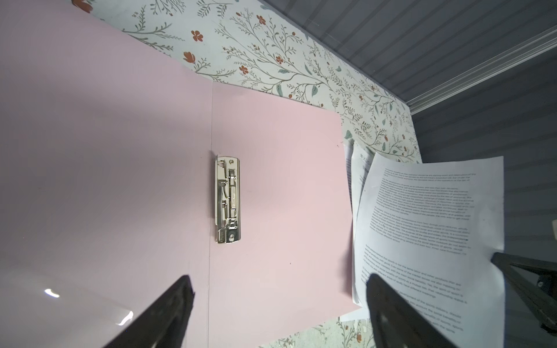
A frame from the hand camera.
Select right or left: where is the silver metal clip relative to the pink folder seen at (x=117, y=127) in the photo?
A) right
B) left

A

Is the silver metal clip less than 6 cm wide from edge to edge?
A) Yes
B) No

A

